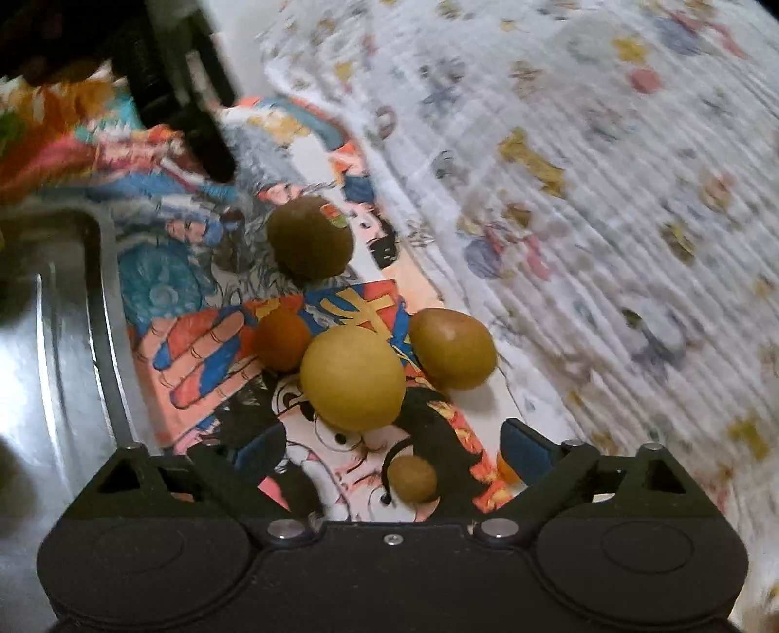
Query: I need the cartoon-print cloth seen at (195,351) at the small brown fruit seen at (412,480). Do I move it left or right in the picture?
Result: Right
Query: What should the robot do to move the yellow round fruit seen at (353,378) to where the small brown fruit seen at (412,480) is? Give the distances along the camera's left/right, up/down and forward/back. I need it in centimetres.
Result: 3.0 centimeters right; 6.0 centimeters down; 1.4 centimeters forward
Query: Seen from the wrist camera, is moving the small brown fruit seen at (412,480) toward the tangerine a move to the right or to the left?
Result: Left
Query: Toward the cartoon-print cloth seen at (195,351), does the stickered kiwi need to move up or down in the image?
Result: Down
